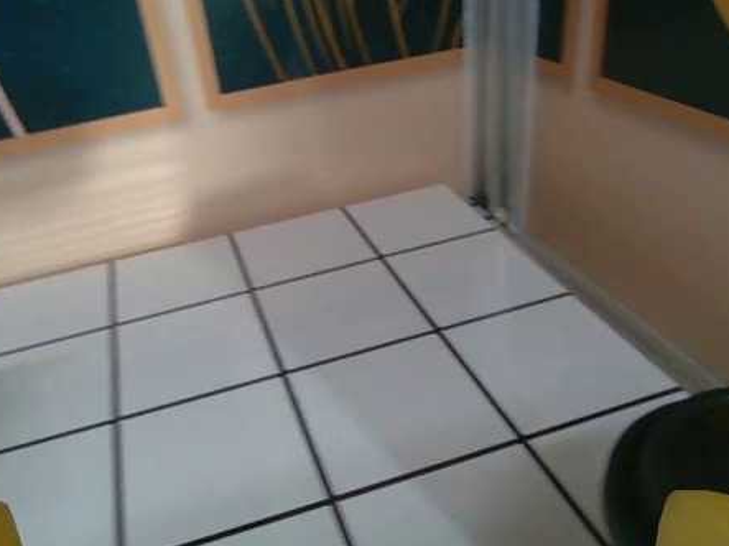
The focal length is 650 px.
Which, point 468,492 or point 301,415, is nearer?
point 468,492

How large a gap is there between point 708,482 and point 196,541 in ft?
0.700

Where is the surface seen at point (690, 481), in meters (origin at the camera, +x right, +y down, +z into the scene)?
(0.089, 0.057, 0.182)

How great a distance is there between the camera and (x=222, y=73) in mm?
498

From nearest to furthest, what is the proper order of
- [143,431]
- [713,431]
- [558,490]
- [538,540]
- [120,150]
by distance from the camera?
[713,431]
[538,540]
[558,490]
[143,431]
[120,150]

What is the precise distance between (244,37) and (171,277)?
0.191 metres

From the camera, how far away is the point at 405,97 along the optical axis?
0.560m

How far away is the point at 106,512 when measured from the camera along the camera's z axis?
30.7cm

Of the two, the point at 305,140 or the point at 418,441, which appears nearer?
the point at 418,441

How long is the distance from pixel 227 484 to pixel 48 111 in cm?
31.7

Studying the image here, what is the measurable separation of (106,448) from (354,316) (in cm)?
17.4

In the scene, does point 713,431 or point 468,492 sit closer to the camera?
point 713,431

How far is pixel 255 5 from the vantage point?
19.09 inches

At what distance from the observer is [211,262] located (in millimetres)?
509

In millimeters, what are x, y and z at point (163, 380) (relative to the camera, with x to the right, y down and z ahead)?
(-123, 66, 388)

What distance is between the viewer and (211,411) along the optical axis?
1.190 feet

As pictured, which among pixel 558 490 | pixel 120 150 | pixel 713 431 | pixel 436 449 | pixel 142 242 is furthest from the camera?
pixel 142 242

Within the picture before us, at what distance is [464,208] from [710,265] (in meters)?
0.197

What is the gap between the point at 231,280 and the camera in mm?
482

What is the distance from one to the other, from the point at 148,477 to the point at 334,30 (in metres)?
0.362

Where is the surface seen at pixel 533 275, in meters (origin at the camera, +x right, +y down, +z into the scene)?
(0.116, 0.002, 0.457)

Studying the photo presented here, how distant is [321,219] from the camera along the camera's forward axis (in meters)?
0.555

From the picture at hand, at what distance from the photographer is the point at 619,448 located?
0.204 meters
